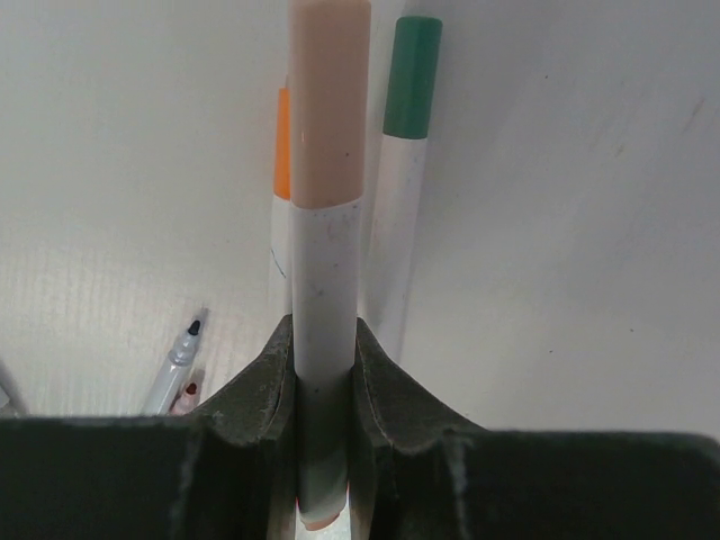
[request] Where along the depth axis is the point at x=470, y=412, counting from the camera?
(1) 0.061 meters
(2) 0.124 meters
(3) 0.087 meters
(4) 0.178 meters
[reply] (4)
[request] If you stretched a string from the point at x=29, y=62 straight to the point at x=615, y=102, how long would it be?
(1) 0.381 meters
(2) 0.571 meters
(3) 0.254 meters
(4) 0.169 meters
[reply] (4)
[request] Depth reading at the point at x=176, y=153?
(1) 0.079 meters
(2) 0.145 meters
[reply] (2)
